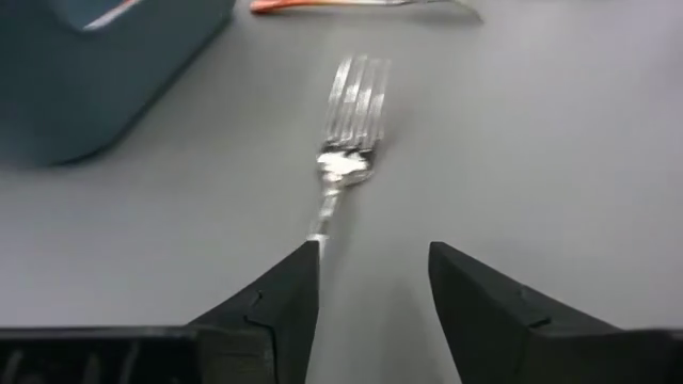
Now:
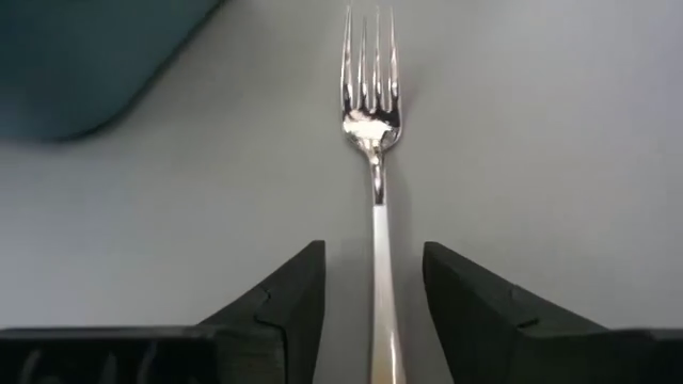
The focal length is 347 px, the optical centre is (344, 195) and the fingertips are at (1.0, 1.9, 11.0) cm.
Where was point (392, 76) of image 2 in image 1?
[376, 118]
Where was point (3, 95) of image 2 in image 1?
[6, 123]
